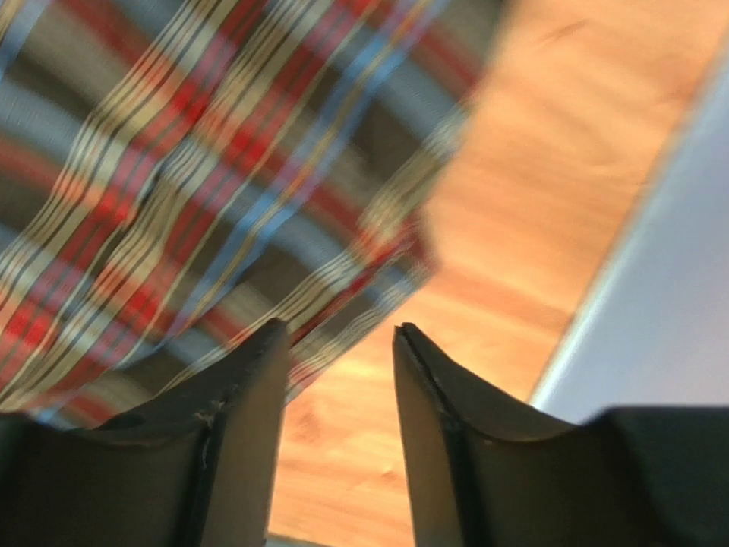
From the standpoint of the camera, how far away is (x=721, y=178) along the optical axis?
0.34 m

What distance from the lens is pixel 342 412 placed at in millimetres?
369

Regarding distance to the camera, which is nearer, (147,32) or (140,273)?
(147,32)

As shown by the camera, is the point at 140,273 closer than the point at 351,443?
Yes

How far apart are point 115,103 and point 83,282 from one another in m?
0.12

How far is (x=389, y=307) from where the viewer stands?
1.130 feet

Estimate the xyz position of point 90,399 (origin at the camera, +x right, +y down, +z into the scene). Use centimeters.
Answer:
(-19.6, 9.1, 33.9)

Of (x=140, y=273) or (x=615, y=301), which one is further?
(x=615, y=301)

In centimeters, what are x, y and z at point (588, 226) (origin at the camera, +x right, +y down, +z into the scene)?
(15.4, -3.2, 34.3)

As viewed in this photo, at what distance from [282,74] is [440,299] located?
0.18 meters

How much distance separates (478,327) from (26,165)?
31.3cm

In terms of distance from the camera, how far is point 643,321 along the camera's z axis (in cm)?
37.4

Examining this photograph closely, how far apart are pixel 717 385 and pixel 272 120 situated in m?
0.40

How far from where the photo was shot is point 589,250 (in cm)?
34.9

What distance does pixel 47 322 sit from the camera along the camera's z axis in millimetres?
316

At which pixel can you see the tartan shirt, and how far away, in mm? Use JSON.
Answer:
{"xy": [146, 171], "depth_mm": 293}

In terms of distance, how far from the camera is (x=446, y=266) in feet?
1.11

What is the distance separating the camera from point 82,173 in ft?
0.95
